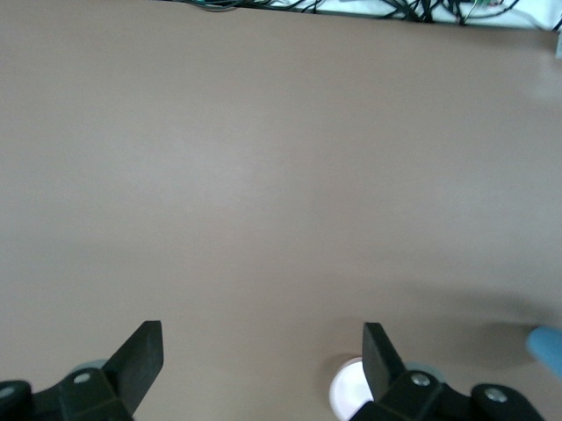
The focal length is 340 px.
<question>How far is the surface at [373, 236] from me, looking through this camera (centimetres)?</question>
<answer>The depth is 60.1 cm.</answer>
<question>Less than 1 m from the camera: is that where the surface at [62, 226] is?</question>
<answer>yep</answer>
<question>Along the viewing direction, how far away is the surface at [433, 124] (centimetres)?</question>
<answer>Estimated at 58.9 cm.</answer>
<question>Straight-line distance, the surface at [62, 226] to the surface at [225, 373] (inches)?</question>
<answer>Just about 16.5 in.</answer>
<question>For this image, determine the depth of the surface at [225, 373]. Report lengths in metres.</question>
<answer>0.629 m.</answer>
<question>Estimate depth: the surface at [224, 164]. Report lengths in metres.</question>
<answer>That's 0.623 m.</answer>
